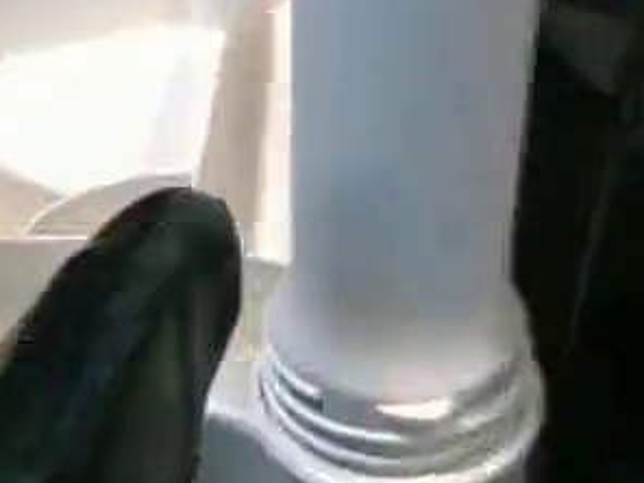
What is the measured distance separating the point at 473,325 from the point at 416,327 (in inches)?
0.46

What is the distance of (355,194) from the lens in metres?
0.149

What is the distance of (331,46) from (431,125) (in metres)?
0.021

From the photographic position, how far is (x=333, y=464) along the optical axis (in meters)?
0.166

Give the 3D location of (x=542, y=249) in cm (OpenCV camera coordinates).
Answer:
(6.9, 0.3, 26.4)

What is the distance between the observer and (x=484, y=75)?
139 millimetres

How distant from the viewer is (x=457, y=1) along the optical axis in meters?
0.132

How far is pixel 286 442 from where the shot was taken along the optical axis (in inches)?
6.74

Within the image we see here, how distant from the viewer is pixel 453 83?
0.453 ft

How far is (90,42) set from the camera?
389mm

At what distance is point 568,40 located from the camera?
0.401 m

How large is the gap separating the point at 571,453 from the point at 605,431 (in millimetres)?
12

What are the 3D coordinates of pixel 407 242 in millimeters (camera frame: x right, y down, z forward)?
(15, 0, 151)

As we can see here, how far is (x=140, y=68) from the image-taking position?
37.1cm

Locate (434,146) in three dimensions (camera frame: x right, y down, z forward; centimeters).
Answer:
(1.9, -1.6, 14.3)

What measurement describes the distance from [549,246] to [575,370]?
2.19 inches
